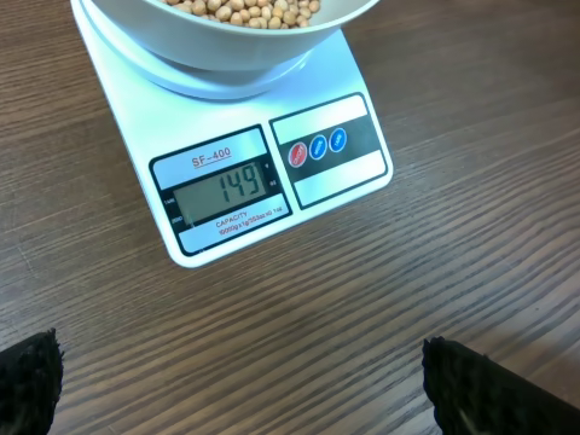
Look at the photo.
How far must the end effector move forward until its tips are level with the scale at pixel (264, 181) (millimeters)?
140 mm
